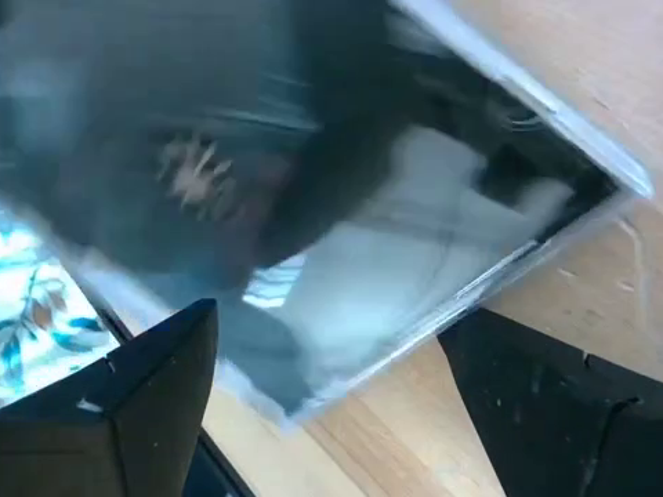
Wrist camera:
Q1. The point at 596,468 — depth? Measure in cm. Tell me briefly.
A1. The camera depth at the point at 596,468 is 6.5 cm.

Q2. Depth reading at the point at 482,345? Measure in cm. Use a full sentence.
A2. From the lens, the point at 482,345 is about 9.2 cm away.

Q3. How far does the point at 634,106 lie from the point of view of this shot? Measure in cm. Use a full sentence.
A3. From the lens, the point at 634,106 is about 6.7 cm away.

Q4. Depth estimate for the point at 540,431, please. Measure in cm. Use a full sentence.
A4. The distance from the camera to the point at 540,431 is 7.6 cm.

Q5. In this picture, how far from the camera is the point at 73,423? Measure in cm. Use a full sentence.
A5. The estimated depth of the point at 73,423 from the camera is 5.1 cm.

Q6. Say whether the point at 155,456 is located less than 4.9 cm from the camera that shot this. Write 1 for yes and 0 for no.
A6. 0

